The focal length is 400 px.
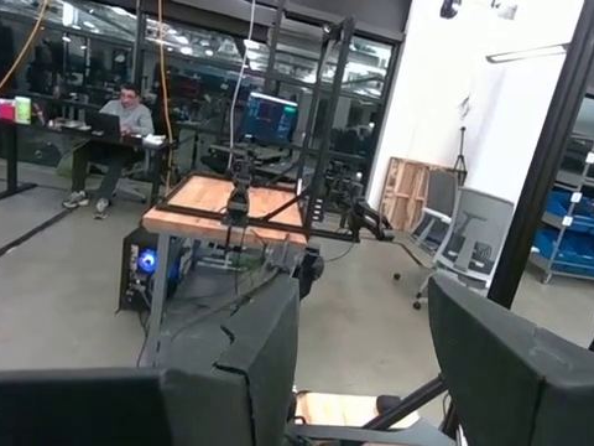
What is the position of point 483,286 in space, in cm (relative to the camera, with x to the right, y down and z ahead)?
(140.5, 48.1, 289.9)

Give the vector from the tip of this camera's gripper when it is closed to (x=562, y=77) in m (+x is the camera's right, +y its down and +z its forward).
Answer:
(0.374, -0.236, 0.452)

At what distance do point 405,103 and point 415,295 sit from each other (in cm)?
247.4

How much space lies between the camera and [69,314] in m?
2.402

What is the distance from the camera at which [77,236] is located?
3.415m

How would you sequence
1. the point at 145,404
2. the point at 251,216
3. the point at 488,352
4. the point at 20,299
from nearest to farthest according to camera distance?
the point at 145,404 < the point at 488,352 < the point at 251,216 < the point at 20,299

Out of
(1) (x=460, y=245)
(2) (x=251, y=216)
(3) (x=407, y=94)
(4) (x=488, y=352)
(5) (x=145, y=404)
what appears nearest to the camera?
(5) (x=145, y=404)

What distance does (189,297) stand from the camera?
233.5 centimetres

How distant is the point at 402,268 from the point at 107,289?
107.91 inches

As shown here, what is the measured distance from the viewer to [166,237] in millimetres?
1877

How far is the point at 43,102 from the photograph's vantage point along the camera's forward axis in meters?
3.758

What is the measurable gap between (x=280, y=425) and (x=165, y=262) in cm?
193.9

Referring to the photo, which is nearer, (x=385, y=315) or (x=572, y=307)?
(x=385, y=315)

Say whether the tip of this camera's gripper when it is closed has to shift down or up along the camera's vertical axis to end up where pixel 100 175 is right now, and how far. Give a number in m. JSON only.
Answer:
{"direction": "up", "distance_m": 0.518}

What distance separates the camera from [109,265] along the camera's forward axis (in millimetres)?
3028

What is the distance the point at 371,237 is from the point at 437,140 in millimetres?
1448

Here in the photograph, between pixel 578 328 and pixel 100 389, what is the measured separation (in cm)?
436.6

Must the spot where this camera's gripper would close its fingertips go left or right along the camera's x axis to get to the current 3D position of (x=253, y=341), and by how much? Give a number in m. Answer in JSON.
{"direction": "left", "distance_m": 0.027}

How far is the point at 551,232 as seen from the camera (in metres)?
4.534

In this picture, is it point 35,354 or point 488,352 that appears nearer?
point 488,352

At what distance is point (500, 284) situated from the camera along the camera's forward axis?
2.144 feet

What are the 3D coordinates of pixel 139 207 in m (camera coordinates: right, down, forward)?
(-1.633, -0.160, 4.333)

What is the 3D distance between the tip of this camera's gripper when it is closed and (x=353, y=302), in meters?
3.210

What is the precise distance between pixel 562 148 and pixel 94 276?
2.940 m

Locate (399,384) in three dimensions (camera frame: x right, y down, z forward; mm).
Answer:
(609, 961, 2324)

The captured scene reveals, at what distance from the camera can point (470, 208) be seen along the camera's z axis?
9.822 ft

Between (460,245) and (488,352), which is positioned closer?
(488,352)
